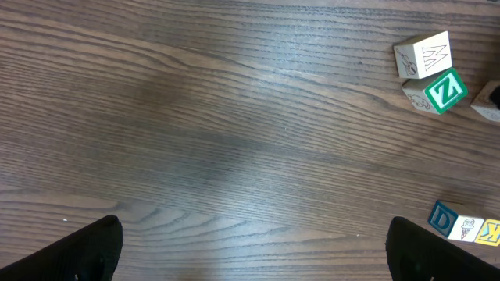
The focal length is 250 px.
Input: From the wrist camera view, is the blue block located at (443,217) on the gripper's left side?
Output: no
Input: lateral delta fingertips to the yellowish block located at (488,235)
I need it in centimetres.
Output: right by 25.0 centimetres
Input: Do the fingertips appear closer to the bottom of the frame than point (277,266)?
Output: no
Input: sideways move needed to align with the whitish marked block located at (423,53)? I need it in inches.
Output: right by 5.6 inches
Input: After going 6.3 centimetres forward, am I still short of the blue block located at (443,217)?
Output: yes
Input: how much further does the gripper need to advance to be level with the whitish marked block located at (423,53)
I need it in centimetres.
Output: 14.7 centimetres
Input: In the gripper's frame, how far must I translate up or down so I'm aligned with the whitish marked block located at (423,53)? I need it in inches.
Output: up by 1.8 inches
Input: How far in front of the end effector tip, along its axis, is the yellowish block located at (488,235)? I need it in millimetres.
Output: 124 millimetres
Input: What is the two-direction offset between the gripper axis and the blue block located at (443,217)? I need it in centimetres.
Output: right by 20.9 centimetres, down by 12.2 centimetres
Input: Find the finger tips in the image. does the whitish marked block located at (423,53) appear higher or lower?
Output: higher
